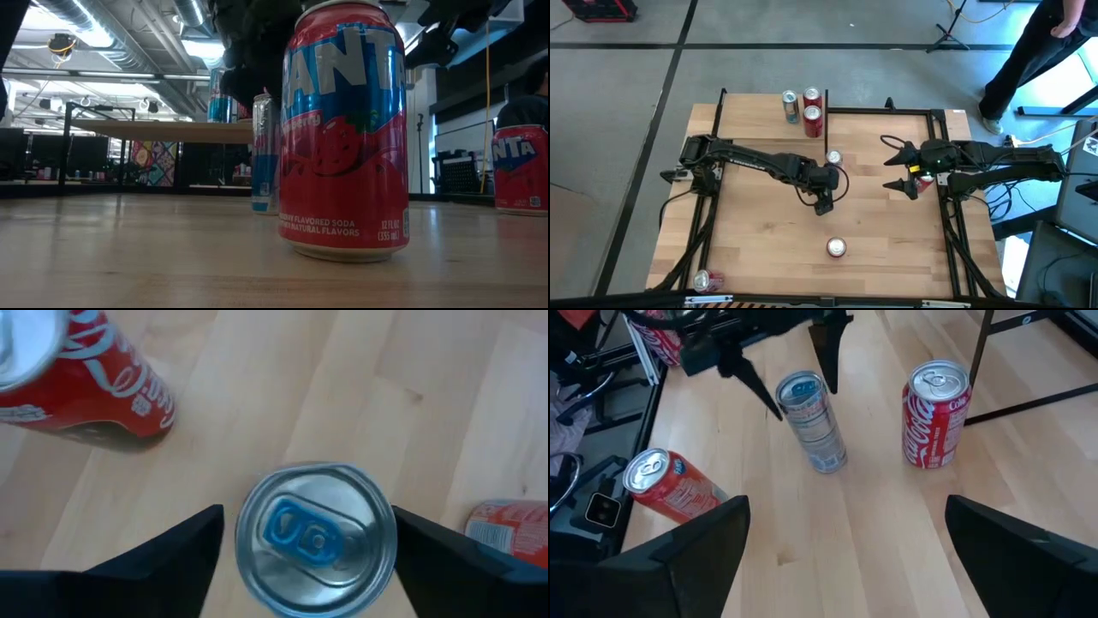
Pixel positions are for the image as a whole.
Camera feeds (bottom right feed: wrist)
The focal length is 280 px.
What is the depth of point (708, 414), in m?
0.508
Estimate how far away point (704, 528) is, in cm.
7.4
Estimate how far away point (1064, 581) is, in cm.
6.2
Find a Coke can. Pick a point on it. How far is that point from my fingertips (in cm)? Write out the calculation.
Where the fingertips would meet: pixel (851, 512), depth ≈ 10.9 cm
Coke can: pixel (938, 415), depth ≈ 26.1 cm
Forward = object depth - fingertip depth = 26.1 - 10.9 = 15.2 cm
Right of the fingertips ≈ 9.6 cm
Down from the fingertips ≈ -6.5 cm
Total distance = √(forward² + right² + down²) = √(15.2² + 9.6² + (-6.5)²) = 19.1 cm
